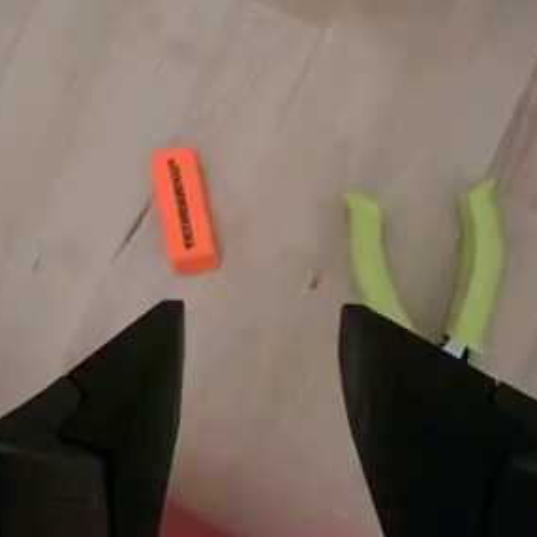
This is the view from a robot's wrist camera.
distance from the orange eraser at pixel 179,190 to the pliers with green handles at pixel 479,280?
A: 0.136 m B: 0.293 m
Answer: A
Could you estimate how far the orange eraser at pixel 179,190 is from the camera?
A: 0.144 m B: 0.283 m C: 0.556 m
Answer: B
